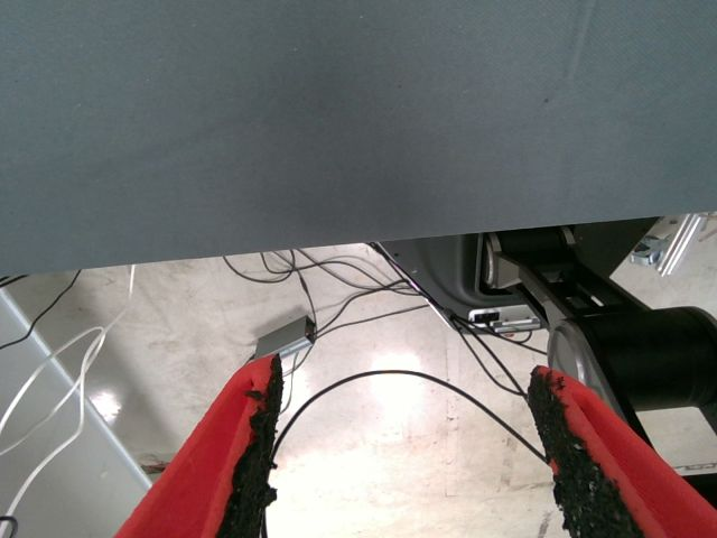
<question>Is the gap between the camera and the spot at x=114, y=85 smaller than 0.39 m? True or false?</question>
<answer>true</answer>
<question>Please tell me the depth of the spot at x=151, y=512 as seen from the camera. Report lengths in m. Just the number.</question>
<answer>0.056</answer>
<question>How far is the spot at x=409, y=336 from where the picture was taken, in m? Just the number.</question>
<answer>1.084</answer>
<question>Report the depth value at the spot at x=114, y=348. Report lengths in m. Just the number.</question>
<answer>1.119</answer>
